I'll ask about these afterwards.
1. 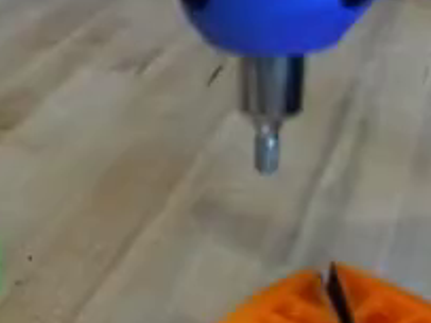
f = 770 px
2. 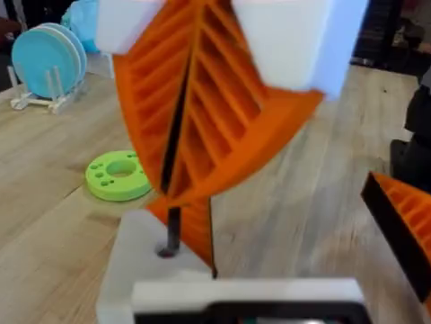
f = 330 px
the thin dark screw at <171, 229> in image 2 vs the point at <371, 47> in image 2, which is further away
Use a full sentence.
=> Of the thin dark screw at <171, 229> in image 2 and the point at <371, 47> in image 2, the more remote from the camera is the point at <371, 47> in image 2.
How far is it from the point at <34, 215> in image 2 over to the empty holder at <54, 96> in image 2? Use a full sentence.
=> The direct distance between the point at <34, 215> in image 2 and the empty holder at <54, 96> in image 2 works out to 28.5 cm.
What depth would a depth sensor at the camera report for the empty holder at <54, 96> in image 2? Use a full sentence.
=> The empty holder at <54, 96> in image 2 sits 58.6 cm from the camera.
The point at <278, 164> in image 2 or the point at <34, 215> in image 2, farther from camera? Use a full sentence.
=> Between the point at <278, 164> in image 2 and the point at <34, 215> in image 2, the object deeper in the scene is the point at <278, 164> in image 2.
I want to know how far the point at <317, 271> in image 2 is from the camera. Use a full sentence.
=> Measured from the camera, the point at <317, 271> in image 2 is 34.4 cm away.
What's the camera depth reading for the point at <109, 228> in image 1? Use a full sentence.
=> By my estimate, the point at <109, 228> in image 1 is 48.3 cm from the camera.
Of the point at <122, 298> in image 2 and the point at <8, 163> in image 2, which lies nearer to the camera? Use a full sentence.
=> Of the point at <8, 163> in image 2 and the point at <122, 298> in image 2, the one nearer the lens is the point at <122, 298> in image 2.
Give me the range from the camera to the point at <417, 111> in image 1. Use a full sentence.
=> From the lens, the point at <417, 111> in image 1 is about 68.1 cm away.
